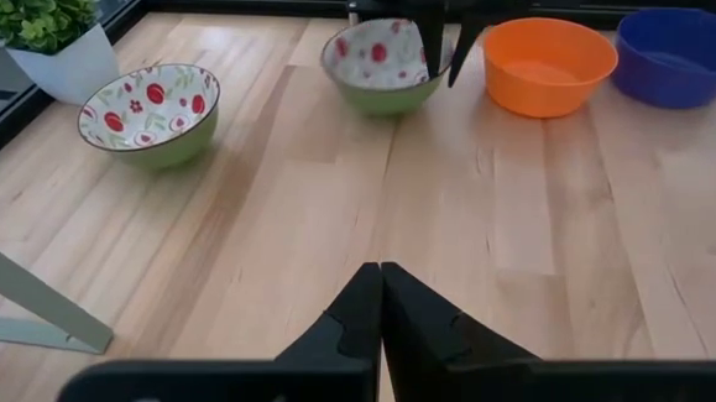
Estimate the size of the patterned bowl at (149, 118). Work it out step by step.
Actual size ≈ 12.0 cm
Opposite edges: (79, 116), (217, 116)
Apparent size = 217 - 79 = 138 px
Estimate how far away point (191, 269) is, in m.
0.30
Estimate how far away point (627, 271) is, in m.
0.28
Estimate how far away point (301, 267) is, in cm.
29.6
